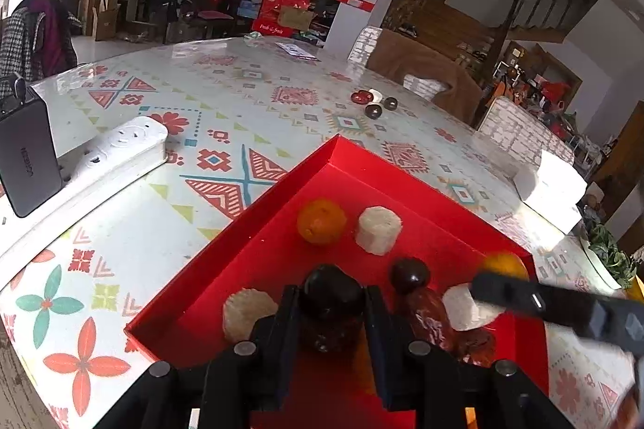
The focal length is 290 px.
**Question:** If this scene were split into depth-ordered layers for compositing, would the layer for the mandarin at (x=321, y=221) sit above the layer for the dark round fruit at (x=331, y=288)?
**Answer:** No

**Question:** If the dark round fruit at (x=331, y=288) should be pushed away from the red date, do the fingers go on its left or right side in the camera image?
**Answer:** Right

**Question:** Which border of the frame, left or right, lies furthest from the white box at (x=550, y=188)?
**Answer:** Left

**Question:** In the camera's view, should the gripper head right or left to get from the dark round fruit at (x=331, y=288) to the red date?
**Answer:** Right

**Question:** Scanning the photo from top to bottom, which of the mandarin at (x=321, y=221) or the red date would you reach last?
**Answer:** The red date

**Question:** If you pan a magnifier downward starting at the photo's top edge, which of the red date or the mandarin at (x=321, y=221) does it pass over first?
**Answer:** The mandarin

